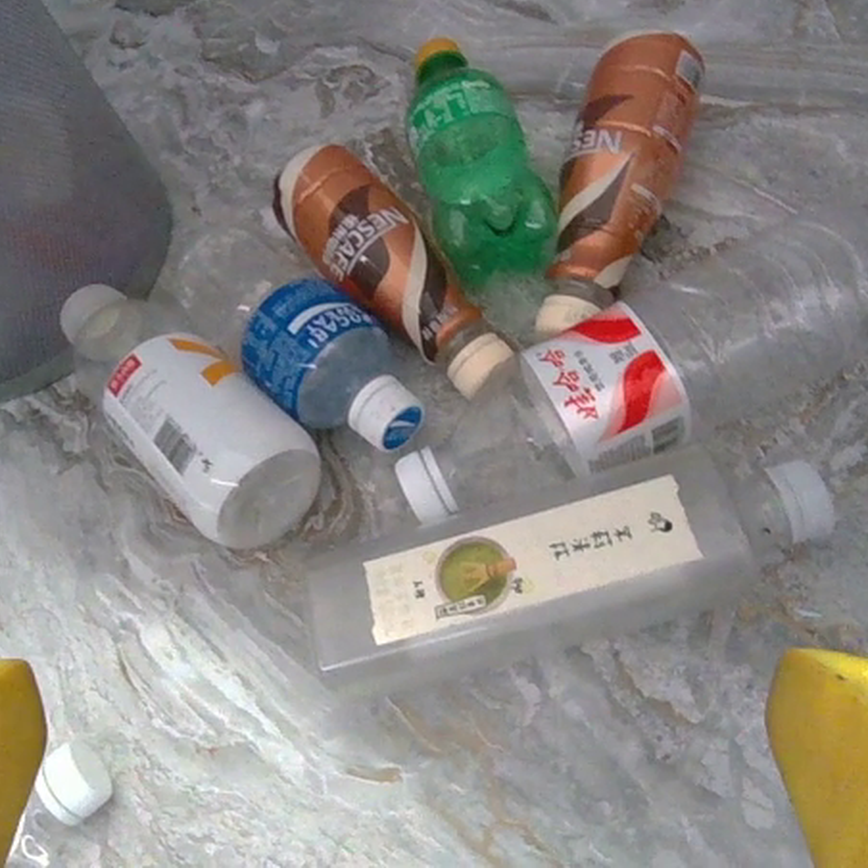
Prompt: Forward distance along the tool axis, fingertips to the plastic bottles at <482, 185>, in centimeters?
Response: 31.1 centimeters ahead.

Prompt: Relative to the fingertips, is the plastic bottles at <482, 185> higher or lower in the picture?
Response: In the picture, the plastic bottles at <482, 185> appears higher than the fingertips.

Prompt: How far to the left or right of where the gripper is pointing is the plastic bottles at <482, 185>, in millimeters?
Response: I'd say 42 millimeters to the right.

